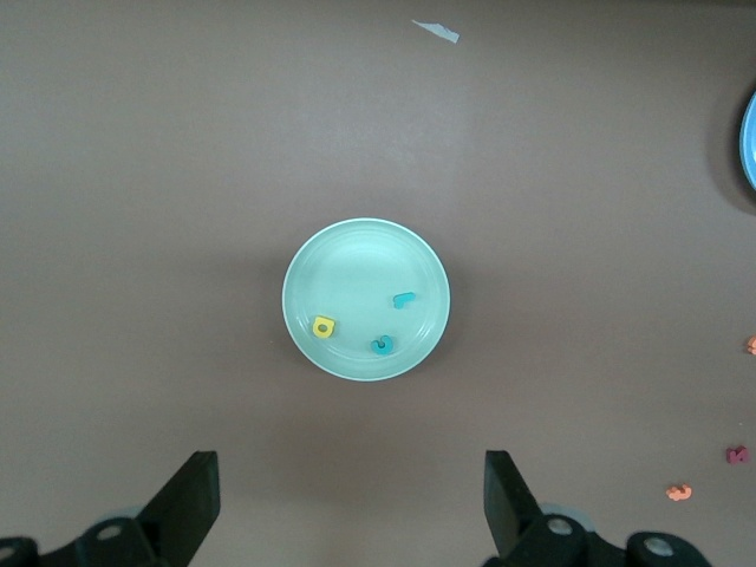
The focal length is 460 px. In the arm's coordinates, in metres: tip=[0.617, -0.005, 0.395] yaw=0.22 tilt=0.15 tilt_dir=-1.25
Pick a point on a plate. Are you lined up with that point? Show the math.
Plate: at (366, 298)
Going straight down, the gripper lands at: (367, 262)
Offset right in the image ≈ -0.002 m
Offset up in the image ≈ -0.045 m
Image right, in the arm's axes = (cos(yaw), sin(yaw)) = (cos(0.22), sin(0.22)) = (0.976, 0.218)
Image up, in the arm's axes = (-sin(yaw), cos(yaw)) = (-0.218, 0.976)
Move = offset right × image right + offset up × image up = -0.002 × (0.976, 0.218) + (-0.045) × (-0.218, 0.976) = (0.008, -0.044) m
Goal = tip + move = (0.617, -0.005) + (0.008, -0.044) = (0.625, -0.049) m
Length of the move = √(0.008² + (-0.044)²) = 0.045 m
Lined up (within 0.02 m)? 0.045 ≥ 0.02, so no
